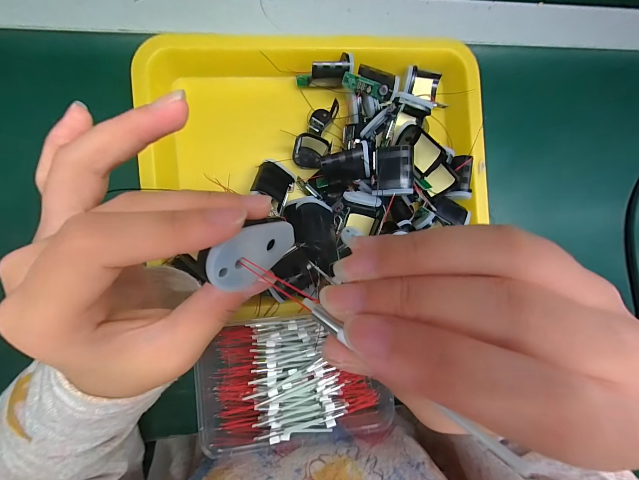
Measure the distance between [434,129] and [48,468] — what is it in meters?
0.418

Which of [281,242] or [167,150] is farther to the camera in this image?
[167,150]

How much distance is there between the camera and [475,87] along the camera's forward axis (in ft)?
0.957

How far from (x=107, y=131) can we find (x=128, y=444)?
0.270 m

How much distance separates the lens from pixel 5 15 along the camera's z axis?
26.9 centimetres

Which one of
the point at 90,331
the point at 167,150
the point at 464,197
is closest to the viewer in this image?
the point at 90,331

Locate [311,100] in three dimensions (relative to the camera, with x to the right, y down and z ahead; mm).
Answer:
(-9, -147, 300)

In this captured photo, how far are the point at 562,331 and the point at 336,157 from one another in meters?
0.210

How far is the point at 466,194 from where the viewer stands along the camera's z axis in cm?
29.0

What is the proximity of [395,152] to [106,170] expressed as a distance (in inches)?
8.25

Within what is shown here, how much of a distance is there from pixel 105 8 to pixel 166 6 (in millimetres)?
58

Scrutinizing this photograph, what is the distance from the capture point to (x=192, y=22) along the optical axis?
28.8 cm

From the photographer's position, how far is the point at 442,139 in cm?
31.8

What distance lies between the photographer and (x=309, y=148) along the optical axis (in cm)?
29.3

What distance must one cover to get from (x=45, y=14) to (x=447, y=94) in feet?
1.342

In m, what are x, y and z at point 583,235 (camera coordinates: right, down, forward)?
(0.316, -0.006, 0.341)

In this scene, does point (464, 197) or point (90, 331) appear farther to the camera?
point (464, 197)

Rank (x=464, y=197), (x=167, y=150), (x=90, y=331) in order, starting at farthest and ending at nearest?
(x=464, y=197)
(x=167, y=150)
(x=90, y=331)

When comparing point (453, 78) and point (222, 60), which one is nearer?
point (222, 60)

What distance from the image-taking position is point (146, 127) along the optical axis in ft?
0.320

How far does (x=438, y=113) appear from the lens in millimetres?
321

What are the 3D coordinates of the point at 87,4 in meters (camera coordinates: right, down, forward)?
(-0.225, -0.227, 0.276)

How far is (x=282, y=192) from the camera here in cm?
27.2
